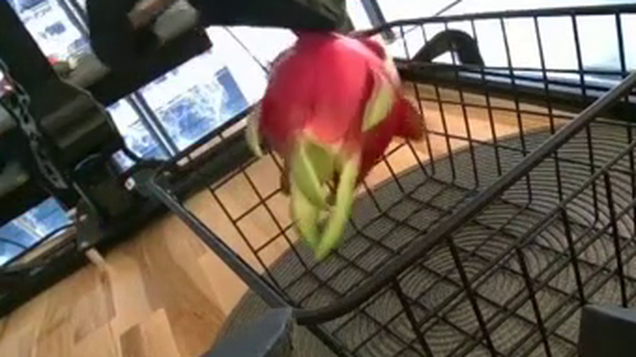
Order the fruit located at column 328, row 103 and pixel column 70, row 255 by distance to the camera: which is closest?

fruit located at column 328, row 103

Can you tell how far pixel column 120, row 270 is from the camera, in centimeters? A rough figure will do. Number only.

68

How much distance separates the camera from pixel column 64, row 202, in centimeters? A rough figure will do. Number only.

72

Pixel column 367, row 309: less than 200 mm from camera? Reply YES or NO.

NO

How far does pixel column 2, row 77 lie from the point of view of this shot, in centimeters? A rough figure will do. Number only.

66

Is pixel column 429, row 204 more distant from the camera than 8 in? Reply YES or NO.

YES

